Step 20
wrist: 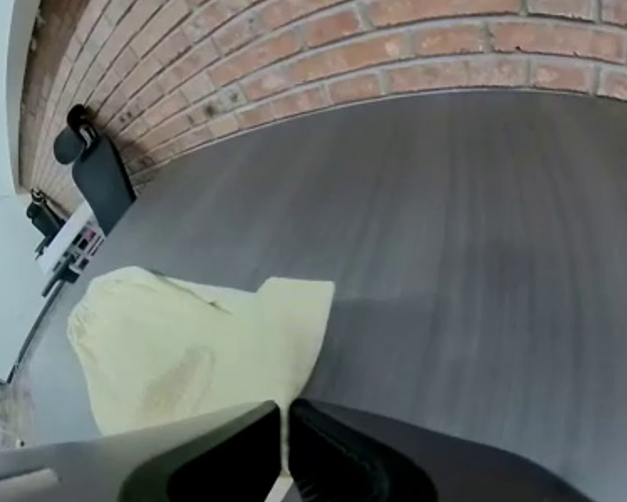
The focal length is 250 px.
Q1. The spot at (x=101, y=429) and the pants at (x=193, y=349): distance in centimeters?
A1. 19.2cm

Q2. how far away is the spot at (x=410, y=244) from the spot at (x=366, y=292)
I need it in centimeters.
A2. 6.1cm

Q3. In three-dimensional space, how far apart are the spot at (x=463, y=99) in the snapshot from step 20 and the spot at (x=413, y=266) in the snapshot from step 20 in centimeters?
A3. 33.0cm

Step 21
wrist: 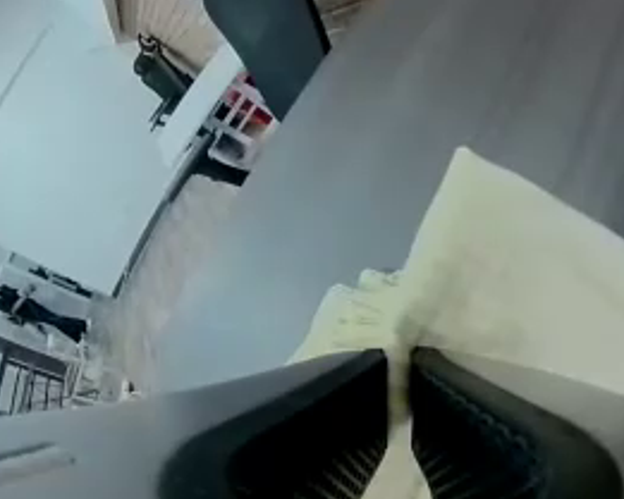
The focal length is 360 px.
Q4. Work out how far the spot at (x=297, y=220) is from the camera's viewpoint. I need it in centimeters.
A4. 40.5cm

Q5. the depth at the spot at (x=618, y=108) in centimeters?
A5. 16.2cm

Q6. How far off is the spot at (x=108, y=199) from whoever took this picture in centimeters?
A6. 386.6cm

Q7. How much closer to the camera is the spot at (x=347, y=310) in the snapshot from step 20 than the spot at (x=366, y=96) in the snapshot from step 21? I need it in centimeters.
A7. 18.7cm

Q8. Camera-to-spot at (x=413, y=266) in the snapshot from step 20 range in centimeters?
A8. 21.5cm

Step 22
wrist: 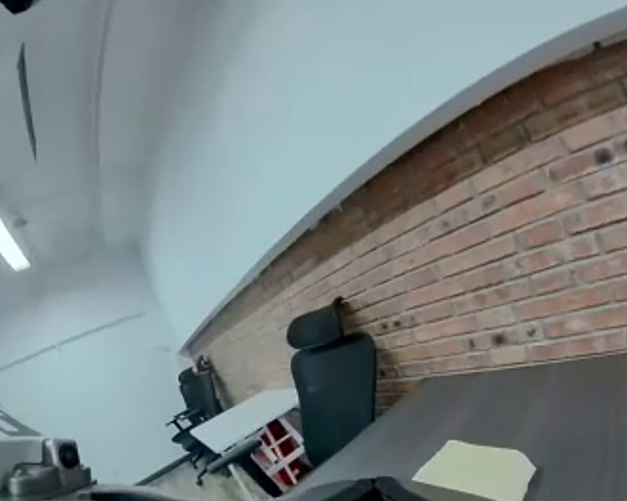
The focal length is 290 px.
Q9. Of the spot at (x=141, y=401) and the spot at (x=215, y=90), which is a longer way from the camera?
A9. the spot at (x=141, y=401)

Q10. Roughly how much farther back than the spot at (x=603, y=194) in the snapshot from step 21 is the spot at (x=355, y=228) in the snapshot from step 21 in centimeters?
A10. 16.5cm

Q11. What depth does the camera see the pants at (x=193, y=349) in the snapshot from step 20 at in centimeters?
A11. 24.5cm

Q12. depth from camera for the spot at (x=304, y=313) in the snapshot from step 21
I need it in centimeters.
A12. 33.4cm

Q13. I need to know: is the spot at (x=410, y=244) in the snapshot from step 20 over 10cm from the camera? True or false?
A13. true

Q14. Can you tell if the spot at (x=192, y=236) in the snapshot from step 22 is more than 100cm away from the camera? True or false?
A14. true

